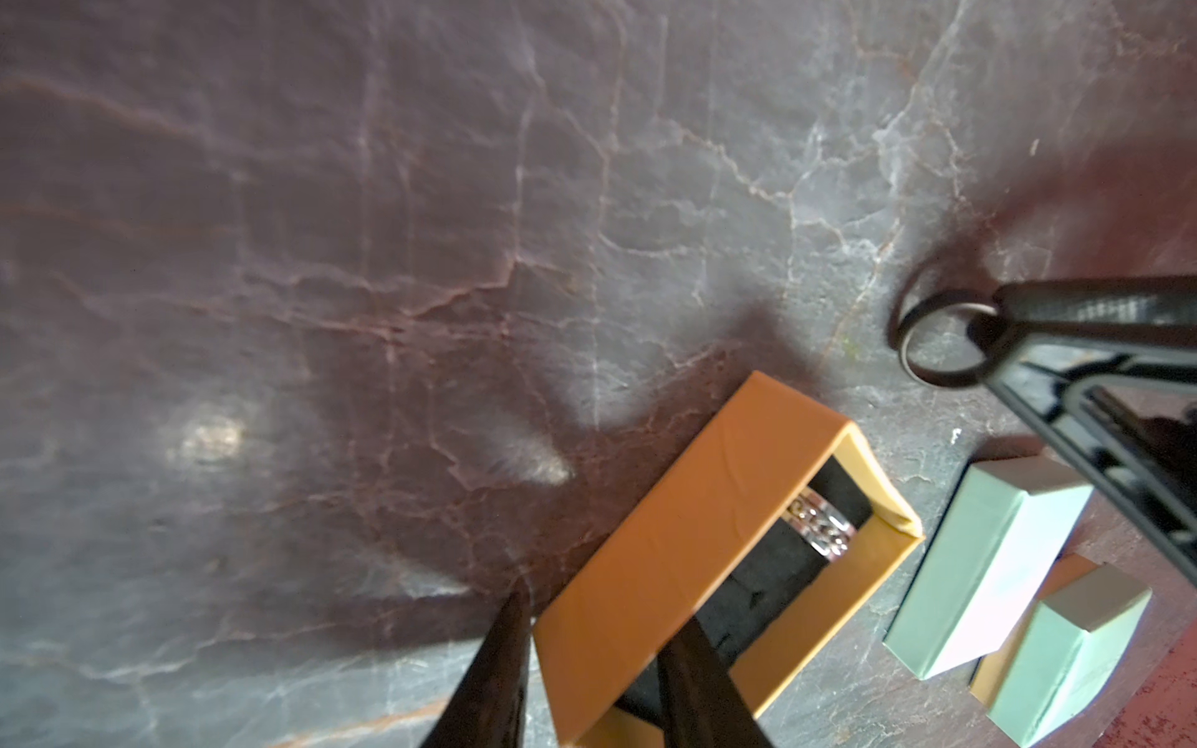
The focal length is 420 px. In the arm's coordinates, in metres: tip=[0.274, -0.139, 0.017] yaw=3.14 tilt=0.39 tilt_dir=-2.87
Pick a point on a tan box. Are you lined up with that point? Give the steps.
Tan box: pixel (686, 538)
Where the gripper would land: (594, 609)
Offset right in the image ≈ 0.015 m
Offset up in the image ≈ 0.023 m
Image right, in the arm's axes = (cos(yaw), sin(yaw)) = (cos(3.14), sin(3.14)) = (-1.000, 0.002)
Image up, in the arm's axes = (-sin(yaw), cos(yaw)) = (-0.002, -1.000)
Move = offset right · image right + offset up · image up = 0.015 · (-1.000, 0.002) + 0.023 · (-0.002, -1.000) = (-0.015, -0.023) m
Target = tip + move = (0.274, -0.139) + (-0.015, -0.023) = (0.259, -0.162) m
Length of the move = √((-0.015)² + (-0.023)²) = 0.027 m
Lined up (within 0.02 m)? 0.027 ≥ 0.02, so no
